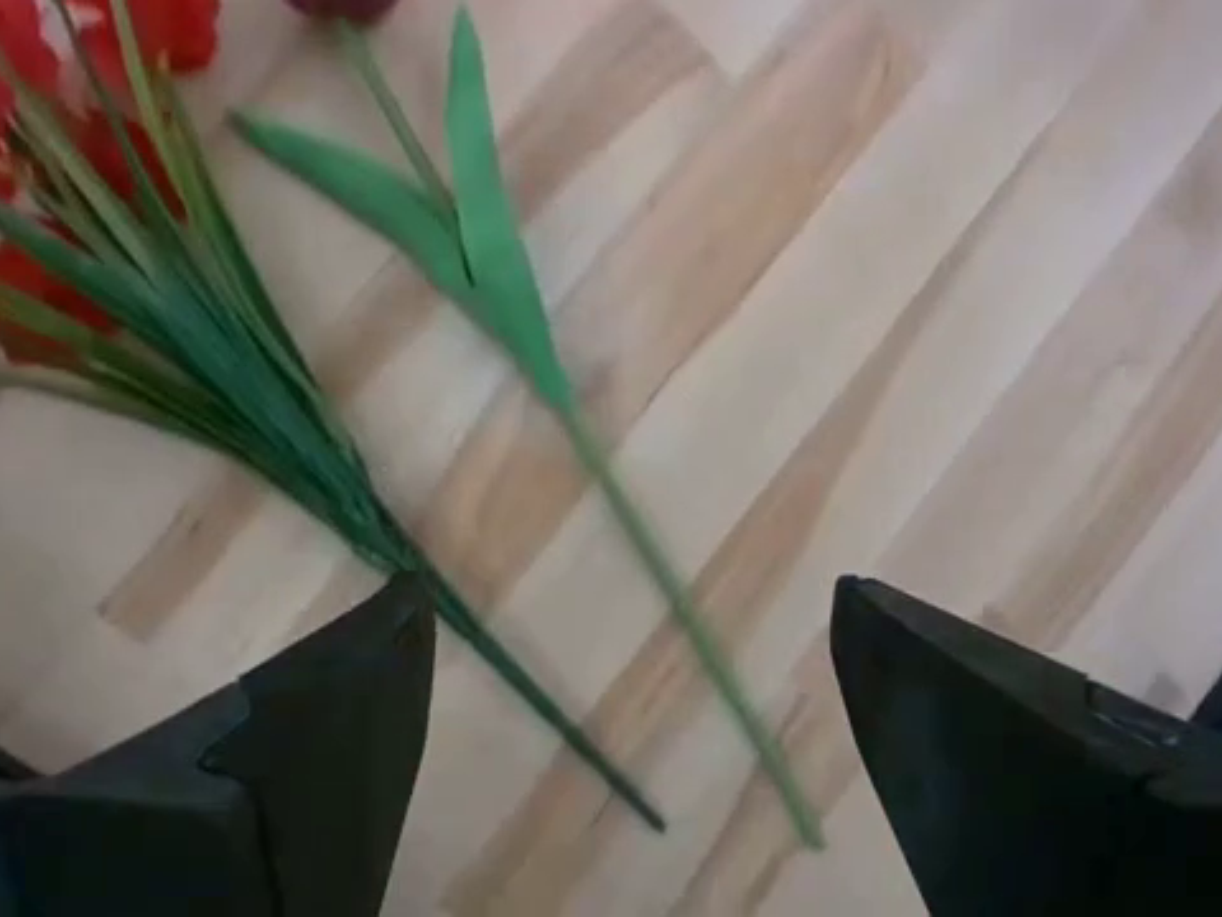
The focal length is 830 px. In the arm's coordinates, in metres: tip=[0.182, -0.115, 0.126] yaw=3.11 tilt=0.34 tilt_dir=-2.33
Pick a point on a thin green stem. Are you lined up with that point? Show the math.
Thin green stem: at (586, 444)
Where the gripper would land: (491, 487)
Error right in the image ≈ 0.028 m
Error up in the image ≈ 0.013 m
Image right, in the arm's axes = (cos(yaw), sin(yaw)) = (cos(3.11), sin(3.11)) = (-1.000, 0.032)
Image up, in the arm's axes = (-sin(yaw), cos(yaw)) = (-0.032, -1.000)
Move = error right × image right + error up × image up = 0.028 × (-1.000, 0.032) + 0.013 × (-0.032, -1.000) = (-0.028, -0.012) m
Goal = tip + move = (0.182, -0.115) + (-0.028, -0.012) = (0.154, -0.127) m
Length of the move = √((-0.028)² + (-0.012)²) = 0.030 m
Lined up (within 0.02 m)? 0.030 ≥ 0.02, so no
